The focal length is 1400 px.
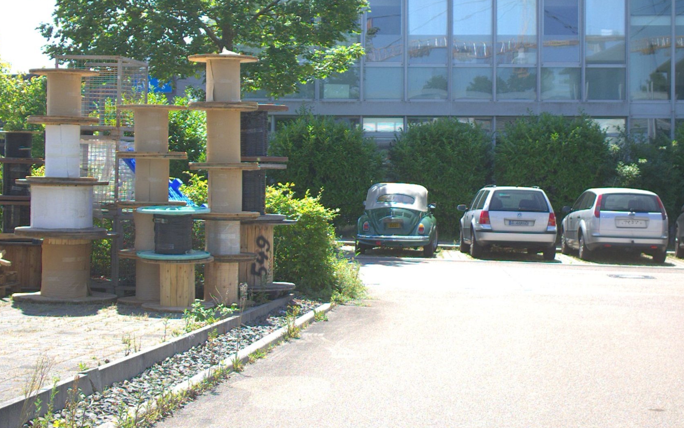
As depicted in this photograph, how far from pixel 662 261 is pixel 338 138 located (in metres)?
8.89

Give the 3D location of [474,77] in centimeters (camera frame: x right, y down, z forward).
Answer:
(361, -368, 3798)

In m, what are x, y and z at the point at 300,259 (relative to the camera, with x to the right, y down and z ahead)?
(-0.54, 0.58, 18.21)

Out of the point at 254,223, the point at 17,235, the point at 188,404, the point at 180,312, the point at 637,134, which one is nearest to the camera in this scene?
the point at 188,404

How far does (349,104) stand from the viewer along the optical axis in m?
37.8

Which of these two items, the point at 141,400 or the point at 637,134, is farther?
the point at 637,134

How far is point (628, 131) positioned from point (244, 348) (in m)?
27.0

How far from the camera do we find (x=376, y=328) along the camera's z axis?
15.0 meters

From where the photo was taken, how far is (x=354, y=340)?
14045 millimetres

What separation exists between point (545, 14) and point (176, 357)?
28.2 m

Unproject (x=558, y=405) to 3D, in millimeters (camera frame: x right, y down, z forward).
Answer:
(1541, 1357, 9956)

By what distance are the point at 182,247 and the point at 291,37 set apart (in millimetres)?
17730

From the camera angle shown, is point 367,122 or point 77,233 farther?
point 367,122

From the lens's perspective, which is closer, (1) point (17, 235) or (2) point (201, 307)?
(2) point (201, 307)

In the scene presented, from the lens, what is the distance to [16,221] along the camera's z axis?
1869 cm

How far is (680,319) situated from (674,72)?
26348mm

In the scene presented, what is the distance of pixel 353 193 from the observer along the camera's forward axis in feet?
111

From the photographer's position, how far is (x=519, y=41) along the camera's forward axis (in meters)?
37.9

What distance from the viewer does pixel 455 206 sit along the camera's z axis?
34546mm

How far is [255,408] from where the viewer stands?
32.1ft

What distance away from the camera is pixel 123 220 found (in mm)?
16584

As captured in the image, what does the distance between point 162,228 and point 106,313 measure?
4.31 ft

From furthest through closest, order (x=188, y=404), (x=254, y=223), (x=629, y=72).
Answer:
(x=629, y=72), (x=254, y=223), (x=188, y=404)
